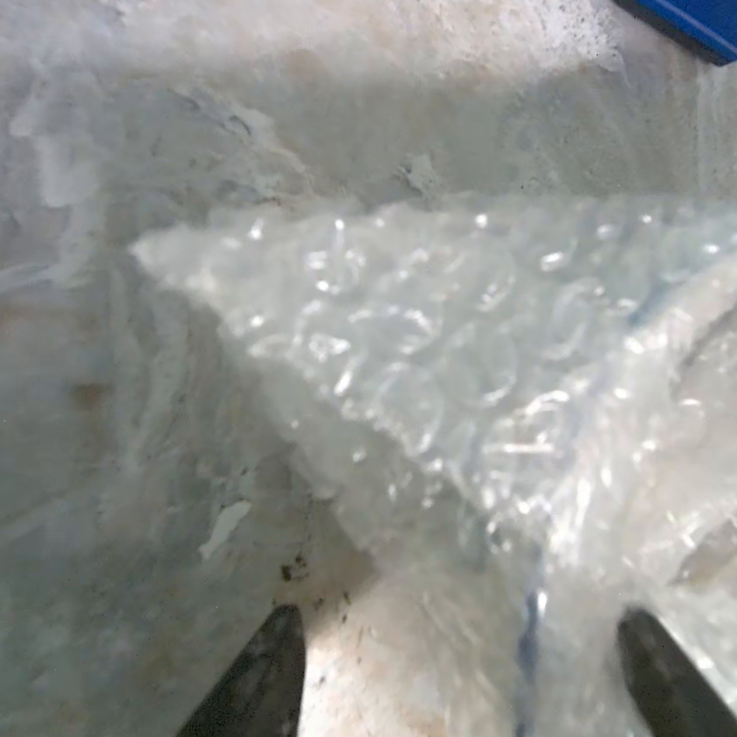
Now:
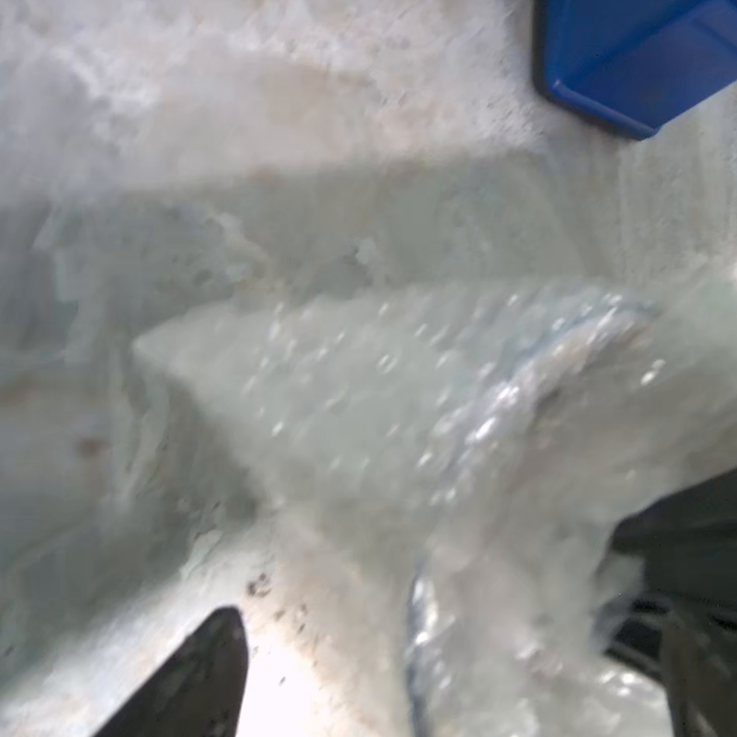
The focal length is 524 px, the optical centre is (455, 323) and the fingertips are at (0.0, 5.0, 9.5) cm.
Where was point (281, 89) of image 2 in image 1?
out of view
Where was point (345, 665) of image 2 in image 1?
[393, 662]
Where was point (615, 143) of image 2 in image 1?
[694, 66]
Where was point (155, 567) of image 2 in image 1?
[171, 546]
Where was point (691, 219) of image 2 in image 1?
out of view
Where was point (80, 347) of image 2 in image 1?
[73, 265]
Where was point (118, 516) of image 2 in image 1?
[124, 481]
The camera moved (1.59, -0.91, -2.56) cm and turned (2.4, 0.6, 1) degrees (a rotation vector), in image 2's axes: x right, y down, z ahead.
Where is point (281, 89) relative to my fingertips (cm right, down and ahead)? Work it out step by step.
Match in image 1: out of view, so can't triangulate
Estimated depth ~ 14.1 cm
Right of the camera ~ -4.7 cm
Down from the camera ~ -5.9 cm
From the fingertips = (right, down, depth) - fingertips = (-4.7, -5.9, 14.1) - (0.0, 5.0, 9.5) = (-4.7, -10.9, 4.6) cm
Between the fingers? no
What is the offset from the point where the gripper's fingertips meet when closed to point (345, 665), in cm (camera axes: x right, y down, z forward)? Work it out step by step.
Match in image 1: (393, 662)
Lens distortion: small
Without the rotation = (393, 662) rotated by (-2.4, -0.6, -1) degrees = (392, 696)
Shift in x = 392 - 345 = 47 px
Pixels from centre = 392 - 455 = -63 px
Depth = (focal length * move right - pixels from centre * move ahead) / shift = (524 * 1.59 - (-63) * (-2.56)) / 47 = (833.16 - 161.28) / 47 = 671.88 / 47 = 14.3 cm
Right of the camera ~ -3.0 cm
Down from the camera ~ 8.8 cm
From the fingertips = (right, down, depth) - fingertips = (-3.0, 8.8, 14.3) - (0.0, 5.0, 9.5) = (-3.0, 3.8, 4.8) cm
Between the fingers? no
